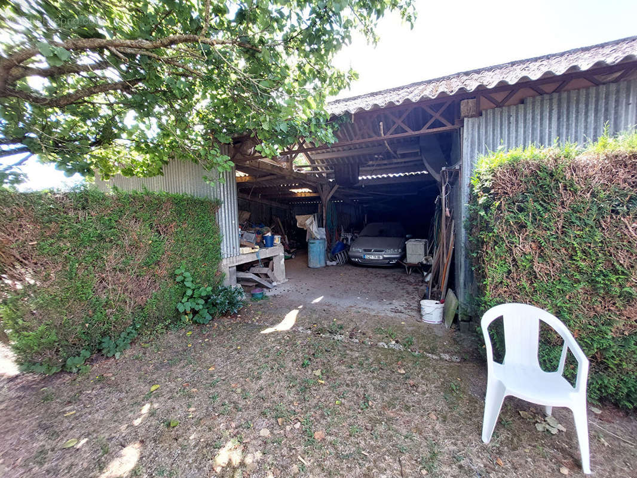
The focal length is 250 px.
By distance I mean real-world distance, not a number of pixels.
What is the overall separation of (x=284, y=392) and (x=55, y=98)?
403 cm

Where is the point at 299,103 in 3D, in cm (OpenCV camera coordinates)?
(-21, -145, 266)

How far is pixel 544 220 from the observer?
2254 mm

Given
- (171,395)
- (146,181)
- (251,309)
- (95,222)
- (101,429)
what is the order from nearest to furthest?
(101,429), (171,395), (95,222), (251,309), (146,181)

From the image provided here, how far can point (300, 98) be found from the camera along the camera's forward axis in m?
2.70

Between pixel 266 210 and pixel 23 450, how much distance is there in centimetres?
1129

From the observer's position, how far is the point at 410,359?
3.01m

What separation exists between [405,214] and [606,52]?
34.7ft

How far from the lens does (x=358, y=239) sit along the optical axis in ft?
30.9

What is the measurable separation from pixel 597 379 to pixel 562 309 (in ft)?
2.01

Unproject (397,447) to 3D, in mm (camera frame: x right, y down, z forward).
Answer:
(583, 1545, 1849)

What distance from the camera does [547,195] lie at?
2.25 metres

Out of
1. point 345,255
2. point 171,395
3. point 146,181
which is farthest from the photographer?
point 345,255

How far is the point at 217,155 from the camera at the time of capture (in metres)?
3.67

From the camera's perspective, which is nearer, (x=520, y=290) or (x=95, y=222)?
(x=520, y=290)

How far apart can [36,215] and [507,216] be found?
15.8 feet

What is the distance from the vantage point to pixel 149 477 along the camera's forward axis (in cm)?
166

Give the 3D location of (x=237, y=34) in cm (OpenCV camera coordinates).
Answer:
(-89, -225, 275)

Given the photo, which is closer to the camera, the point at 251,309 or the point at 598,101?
the point at 598,101

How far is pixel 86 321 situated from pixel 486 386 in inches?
179

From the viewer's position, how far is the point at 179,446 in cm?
189

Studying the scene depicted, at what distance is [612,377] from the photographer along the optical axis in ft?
6.80

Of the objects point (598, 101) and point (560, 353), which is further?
point (598, 101)
